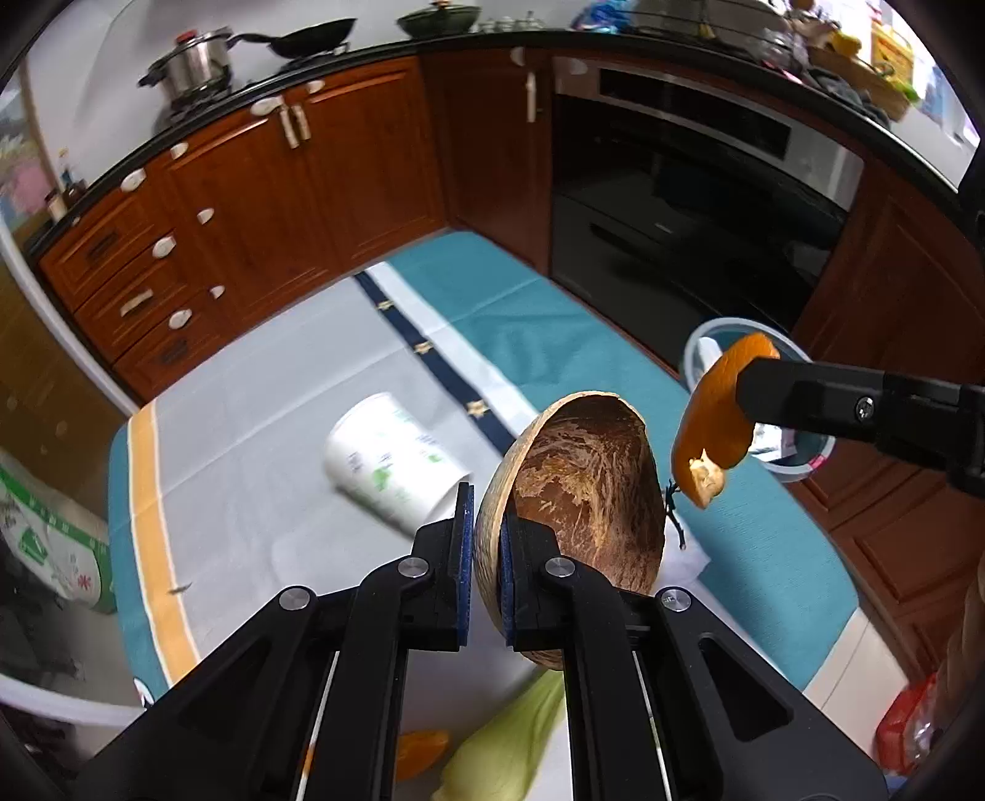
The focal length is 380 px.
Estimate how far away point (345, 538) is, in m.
0.254
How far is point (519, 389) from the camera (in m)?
0.319
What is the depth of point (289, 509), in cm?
26.9
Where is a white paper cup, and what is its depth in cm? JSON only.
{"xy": [381, 457], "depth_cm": 22.4}
